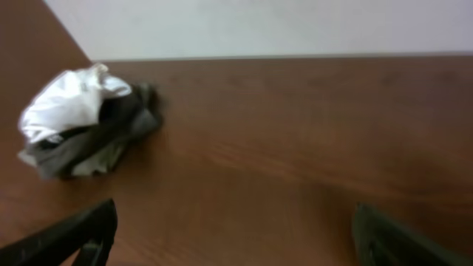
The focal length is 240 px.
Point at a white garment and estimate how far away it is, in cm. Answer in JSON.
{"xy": [63, 109], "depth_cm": 45.3}
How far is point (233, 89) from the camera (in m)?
0.569
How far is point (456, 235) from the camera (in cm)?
26.3
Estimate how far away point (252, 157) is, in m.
0.415
